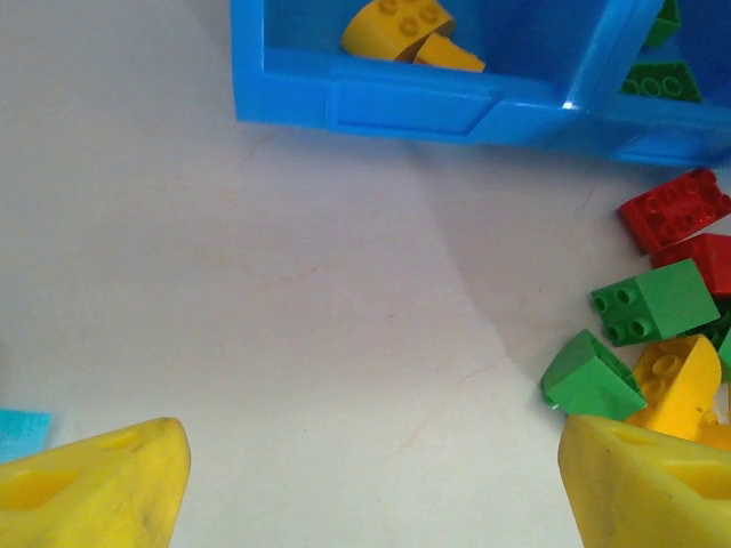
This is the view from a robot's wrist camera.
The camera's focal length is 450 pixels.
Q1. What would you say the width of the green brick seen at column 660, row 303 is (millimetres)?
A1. 31

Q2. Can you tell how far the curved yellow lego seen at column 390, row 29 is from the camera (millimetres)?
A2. 233

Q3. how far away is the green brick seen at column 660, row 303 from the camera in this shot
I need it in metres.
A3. 0.210

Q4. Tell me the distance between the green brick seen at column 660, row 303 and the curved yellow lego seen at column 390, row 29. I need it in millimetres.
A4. 191

